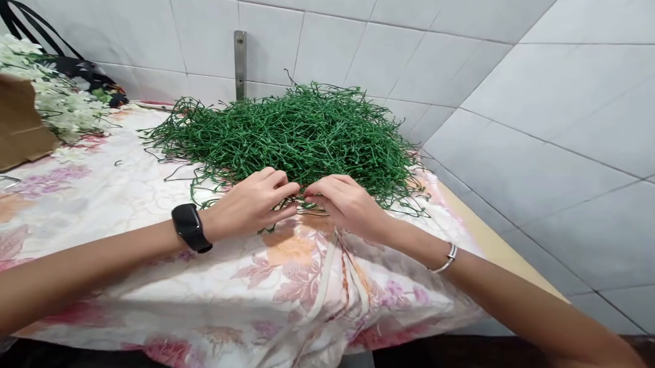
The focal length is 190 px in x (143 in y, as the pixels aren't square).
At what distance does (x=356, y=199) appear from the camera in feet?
0.718

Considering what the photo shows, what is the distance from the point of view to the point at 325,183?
0.772ft

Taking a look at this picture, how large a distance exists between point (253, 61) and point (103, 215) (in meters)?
0.572

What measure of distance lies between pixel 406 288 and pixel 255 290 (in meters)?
0.169

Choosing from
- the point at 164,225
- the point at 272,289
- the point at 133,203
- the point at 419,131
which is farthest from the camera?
the point at 419,131

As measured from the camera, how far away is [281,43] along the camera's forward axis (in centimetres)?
45.6

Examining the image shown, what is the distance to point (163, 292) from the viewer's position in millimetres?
167

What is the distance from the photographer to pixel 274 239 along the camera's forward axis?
249 millimetres

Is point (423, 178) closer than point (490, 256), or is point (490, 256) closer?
point (490, 256)

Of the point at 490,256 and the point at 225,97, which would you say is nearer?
the point at 490,256

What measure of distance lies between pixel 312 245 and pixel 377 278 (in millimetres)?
85

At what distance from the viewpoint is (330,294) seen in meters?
0.217

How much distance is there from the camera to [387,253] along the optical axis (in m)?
0.278

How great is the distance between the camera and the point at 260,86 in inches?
20.69

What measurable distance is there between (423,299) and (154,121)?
0.697 m

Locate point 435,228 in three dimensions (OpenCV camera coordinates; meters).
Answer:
(0.165, 0.092, 0.350)

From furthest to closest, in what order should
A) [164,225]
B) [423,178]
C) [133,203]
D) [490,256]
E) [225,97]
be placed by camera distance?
[225,97], [423,178], [490,256], [133,203], [164,225]

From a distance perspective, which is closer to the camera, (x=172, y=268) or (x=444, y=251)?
(x=172, y=268)

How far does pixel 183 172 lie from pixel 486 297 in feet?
1.461

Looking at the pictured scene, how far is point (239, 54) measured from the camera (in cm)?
45.0

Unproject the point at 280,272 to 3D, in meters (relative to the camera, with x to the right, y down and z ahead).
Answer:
(-0.054, 0.130, 0.214)

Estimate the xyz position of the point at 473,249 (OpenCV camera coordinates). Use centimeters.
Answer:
(20.1, 12.3, 32.9)

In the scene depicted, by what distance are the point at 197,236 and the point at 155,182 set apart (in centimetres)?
20.1
